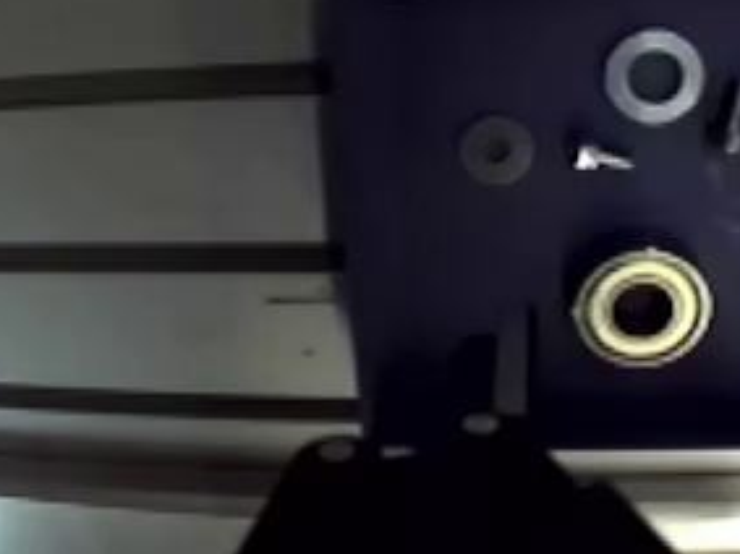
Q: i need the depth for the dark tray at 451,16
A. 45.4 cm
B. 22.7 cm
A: B.
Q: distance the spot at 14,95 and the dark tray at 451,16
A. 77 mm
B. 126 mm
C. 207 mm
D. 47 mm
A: B.
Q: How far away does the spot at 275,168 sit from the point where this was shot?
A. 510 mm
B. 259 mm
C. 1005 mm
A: B.
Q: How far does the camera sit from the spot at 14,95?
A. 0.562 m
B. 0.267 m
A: B.
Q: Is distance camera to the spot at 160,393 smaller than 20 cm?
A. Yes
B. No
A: B.
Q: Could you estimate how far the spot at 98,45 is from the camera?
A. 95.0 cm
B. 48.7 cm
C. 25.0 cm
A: C.
